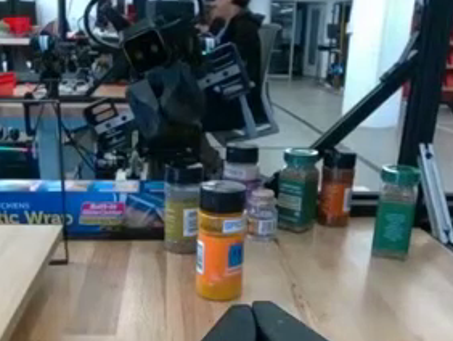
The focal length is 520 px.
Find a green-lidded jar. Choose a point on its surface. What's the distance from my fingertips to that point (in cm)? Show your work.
Where the fingertips would meet: at (254, 324), depth: about 11.0 cm
Green-lidded jar: at (400, 176), depth: about 60.5 cm
Ahead = object depth - fingertip depth = 60.5 - 11.0 = 49.5 cm
Right of the fingertips: about 21.7 cm
Down from the fingertips: about -8.6 cm
Distance = sqrt(ahead^2 + right^2 + down^2) = sqrt(49.5^2 + 21.7^2 + (-8.6)^2) = 54.7 cm
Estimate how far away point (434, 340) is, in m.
0.435
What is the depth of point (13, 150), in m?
2.136
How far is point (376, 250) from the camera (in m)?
0.612
